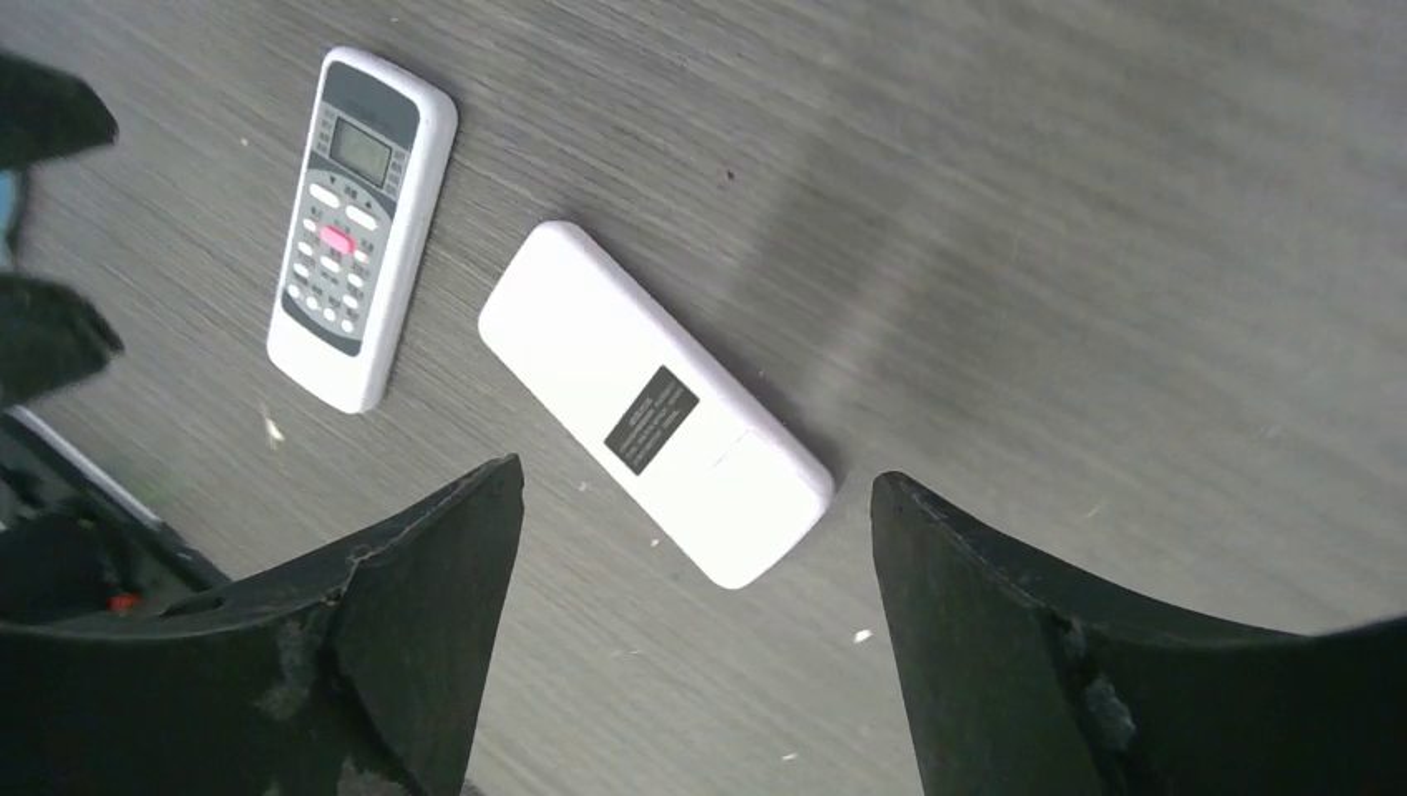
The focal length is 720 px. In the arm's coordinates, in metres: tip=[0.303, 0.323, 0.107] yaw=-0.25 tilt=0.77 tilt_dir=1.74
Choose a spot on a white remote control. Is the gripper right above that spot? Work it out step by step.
White remote control: at (384, 115)
Going straight down, the gripper lands at: (801, 402)
Gap right in the picture ~ -0.146 m
Gap up in the picture ~ 0.094 m
Picture right, in the arm's axes = (cos(yaw), sin(yaw)) = (cos(-0.25), sin(-0.25)) = (0.969, -0.247)
Picture up, in the arm's axes = (-sin(yaw), cos(yaw)) = (0.247, 0.969)
Move = gap right * picture right + gap up * picture up = -0.146 * (0.969, -0.247) + 0.094 * (0.247, 0.969) = (-0.118, 0.127) m
Target = tip + move = (0.303, 0.323) + (-0.118, 0.127) = (0.185, 0.450) m
Distance to move = sqrt((-0.118)**2 + 0.127**2) = 0.173 m
Lined up (within 0.02 m)? 0.173 >= 0.02, so no
